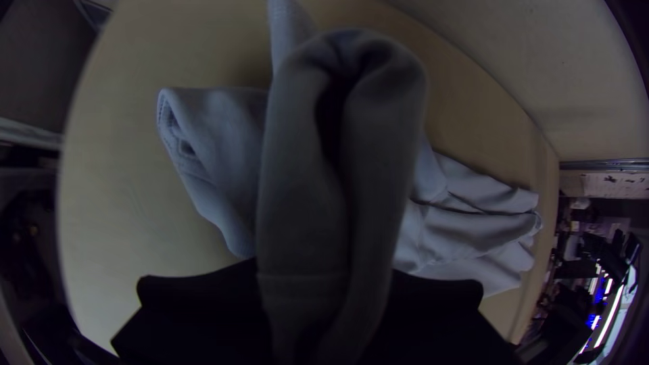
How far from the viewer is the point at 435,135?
8.77 inches

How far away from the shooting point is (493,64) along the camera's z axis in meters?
0.26

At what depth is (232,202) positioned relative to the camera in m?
0.10

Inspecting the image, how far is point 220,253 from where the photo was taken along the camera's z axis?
0.16 m

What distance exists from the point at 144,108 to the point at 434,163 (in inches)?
9.20

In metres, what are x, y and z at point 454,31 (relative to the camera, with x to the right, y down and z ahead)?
(0.207, -0.221, 0.231)

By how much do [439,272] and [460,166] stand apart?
11.0 centimetres

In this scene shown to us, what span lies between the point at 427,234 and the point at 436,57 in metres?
0.22

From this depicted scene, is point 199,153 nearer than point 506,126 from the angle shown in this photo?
Yes

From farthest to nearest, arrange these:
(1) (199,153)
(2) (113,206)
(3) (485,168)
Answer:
1. (3) (485,168)
2. (2) (113,206)
3. (1) (199,153)

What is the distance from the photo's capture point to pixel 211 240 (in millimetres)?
155

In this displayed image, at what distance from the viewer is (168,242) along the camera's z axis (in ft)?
0.47

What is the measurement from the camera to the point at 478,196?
199mm

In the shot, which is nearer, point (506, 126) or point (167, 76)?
point (167, 76)

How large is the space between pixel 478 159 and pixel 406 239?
0.636ft

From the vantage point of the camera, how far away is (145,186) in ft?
0.45

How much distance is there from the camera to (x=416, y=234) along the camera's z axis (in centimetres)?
16.6

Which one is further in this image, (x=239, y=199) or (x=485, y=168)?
(x=485, y=168)

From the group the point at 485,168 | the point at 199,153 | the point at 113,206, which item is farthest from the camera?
the point at 485,168

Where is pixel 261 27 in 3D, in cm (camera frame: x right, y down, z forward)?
(-4.0, -13.3, 16.1)

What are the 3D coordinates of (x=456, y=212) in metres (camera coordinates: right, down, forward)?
(0.136, 0.025, 0.185)

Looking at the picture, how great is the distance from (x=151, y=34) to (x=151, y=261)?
18.6cm

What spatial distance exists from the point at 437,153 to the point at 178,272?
26.1cm
